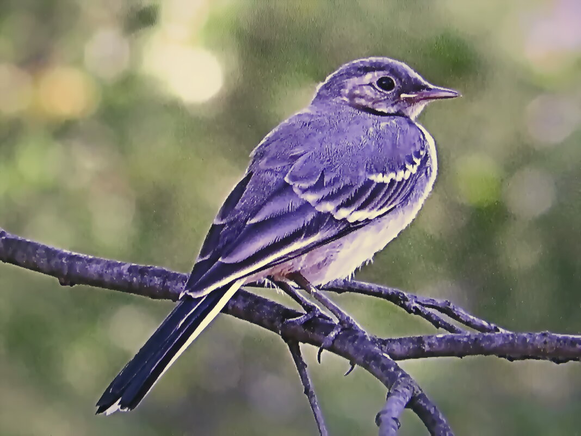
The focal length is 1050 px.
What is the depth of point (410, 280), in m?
0.290
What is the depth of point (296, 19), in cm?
30.3
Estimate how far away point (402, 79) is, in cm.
29.5
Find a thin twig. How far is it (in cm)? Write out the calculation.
Location: (419, 306)
Opposite edges: (332, 282), (507, 331)
Apparent span = sqrt((507 - 332)**2 + (331 - 282)**2) = 182 px
Physical span ~ 4.8 cm
Distance = focal length * physical span / apparent span = 1050 * 4.8 / 182 = 27.7 cm
